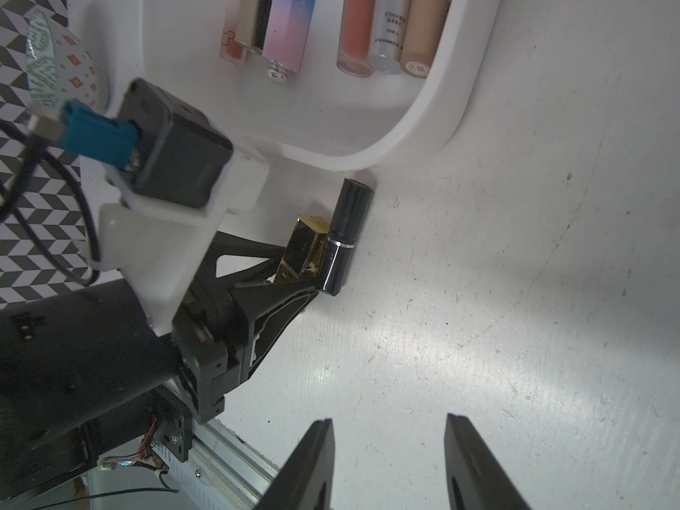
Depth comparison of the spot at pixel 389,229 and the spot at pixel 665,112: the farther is the spot at pixel 389,229.
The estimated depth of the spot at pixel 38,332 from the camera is 5.1 inches.
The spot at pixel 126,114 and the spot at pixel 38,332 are 3.5 inches apart.
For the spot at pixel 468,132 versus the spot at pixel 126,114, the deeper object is the spot at pixel 468,132.
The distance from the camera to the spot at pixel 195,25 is 9.6 inches.
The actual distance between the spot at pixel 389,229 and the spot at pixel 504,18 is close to 4.6 inches.
